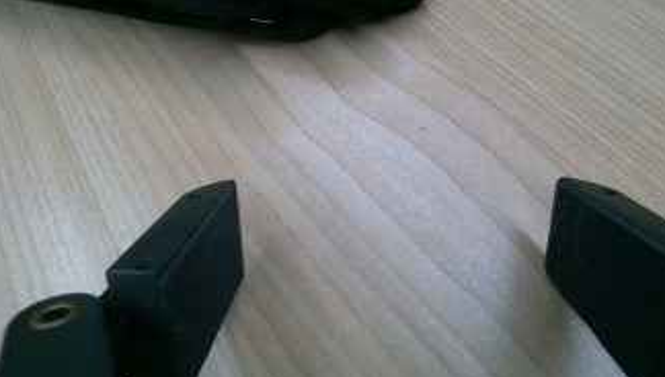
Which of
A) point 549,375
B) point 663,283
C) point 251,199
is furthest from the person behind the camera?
point 251,199

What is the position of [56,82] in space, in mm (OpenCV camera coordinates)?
(-82, -31, 135)

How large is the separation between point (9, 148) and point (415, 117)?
0.11 meters

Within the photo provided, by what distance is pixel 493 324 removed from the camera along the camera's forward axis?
0.10 m

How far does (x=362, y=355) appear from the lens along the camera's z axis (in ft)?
0.31

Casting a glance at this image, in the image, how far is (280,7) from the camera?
138mm

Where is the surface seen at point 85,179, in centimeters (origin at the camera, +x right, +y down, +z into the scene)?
(-6.4, -0.3, 11.9)

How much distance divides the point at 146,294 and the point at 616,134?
0.401ft

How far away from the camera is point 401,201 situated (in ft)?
0.37

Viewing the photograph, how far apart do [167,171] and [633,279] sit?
0.347 ft

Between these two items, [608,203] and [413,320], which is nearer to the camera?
[608,203]

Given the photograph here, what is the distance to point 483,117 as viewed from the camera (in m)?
0.12

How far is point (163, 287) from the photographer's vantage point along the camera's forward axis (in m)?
0.06

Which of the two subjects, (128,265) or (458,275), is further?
(458,275)

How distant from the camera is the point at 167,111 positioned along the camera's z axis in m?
0.13

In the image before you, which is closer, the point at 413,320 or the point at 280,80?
the point at 413,320

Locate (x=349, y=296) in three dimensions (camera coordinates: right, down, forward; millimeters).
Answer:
(4, 24, 102)

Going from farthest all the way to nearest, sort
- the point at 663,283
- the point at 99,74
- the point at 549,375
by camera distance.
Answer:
the point at 99,74, the point at 549,375, the point at 663,283

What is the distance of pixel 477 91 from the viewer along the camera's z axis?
0.13m

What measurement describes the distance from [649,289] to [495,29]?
102mm

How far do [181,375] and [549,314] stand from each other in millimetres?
77

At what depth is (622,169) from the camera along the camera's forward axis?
11.4 cm

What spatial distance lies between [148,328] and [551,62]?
12.9 centimetres
